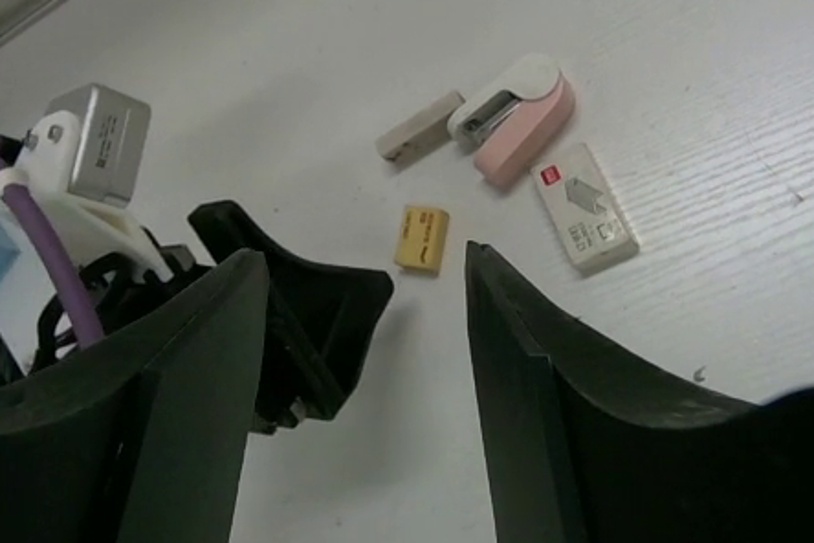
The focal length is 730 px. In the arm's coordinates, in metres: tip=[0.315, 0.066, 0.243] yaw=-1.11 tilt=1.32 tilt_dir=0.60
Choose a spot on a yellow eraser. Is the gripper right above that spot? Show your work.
Yellow eraser: at (426, 226)
Going straight down, the gripper lands at: (614, 380)
Error right in the picture ~ -0.084 m
Error up in the picture ~ 0.083 m
Picture right, in the arm's axes = (cos(yaw), sin(yaw)) = (cos(-1.11), sin(-1.11)) = (0.445, -0.896)
Picture up, in the arm's axes = (-sin(yaw), cos(yaw)) = (0.896, 0.445)
Move = error right * picture right + error up * picture up = -0.084 * (0.445, -0.896) + 0.083 * (0.896, 0.445) = (0.037, 0.112) m
New position = tip + move = (0.315, 0.066) + (0.037, 0.112) = (0.352, 0.178) m
Length of the move = sqrt(0.037**2 + 0.112**2) = 0.118 m
Lined up (within 0.02 m)? 0.118 >= 0.02, so no
